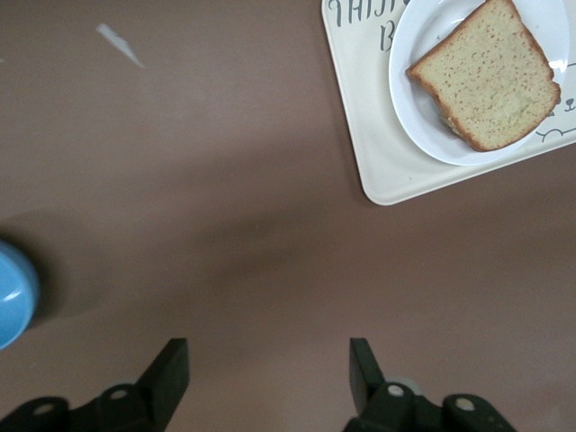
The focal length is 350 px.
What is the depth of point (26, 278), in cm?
36.0
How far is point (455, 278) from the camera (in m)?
0.502
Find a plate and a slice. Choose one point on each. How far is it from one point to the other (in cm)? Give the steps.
Plate: pixel (435, 18), depth ~ 39.7 cm
Slice: pixel (487, 76), depth ~ 36.9 cm
Difference across the image ~ 8.9 cm
Depth difference = 39.7 - 36.9 = 2.8 cm
Distance = sqrt(difference across the image**2 + depth difference**2) = sqrt(8.9**2 + 2.8**2) = 9.3 cm
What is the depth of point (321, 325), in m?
0.485
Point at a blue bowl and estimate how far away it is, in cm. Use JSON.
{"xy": [19, 278], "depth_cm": 35.5}
